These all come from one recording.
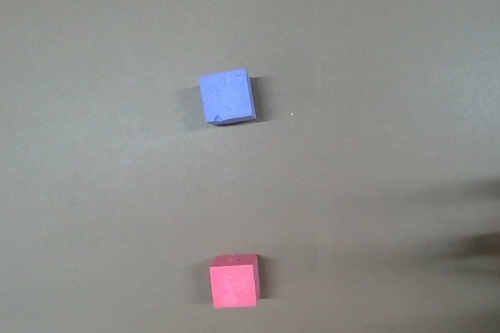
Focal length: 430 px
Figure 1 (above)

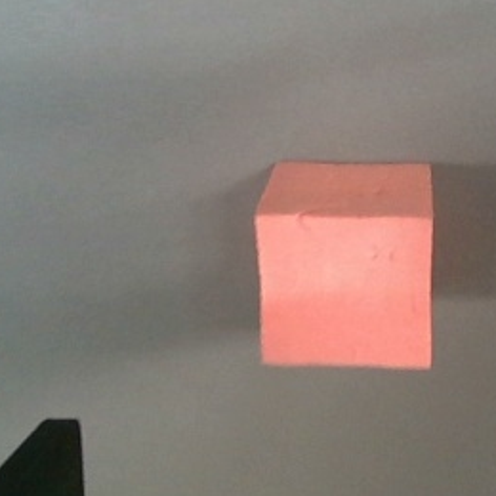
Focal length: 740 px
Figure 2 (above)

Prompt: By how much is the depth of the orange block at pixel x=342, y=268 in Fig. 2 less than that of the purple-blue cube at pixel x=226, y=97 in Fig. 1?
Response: 28.7cm

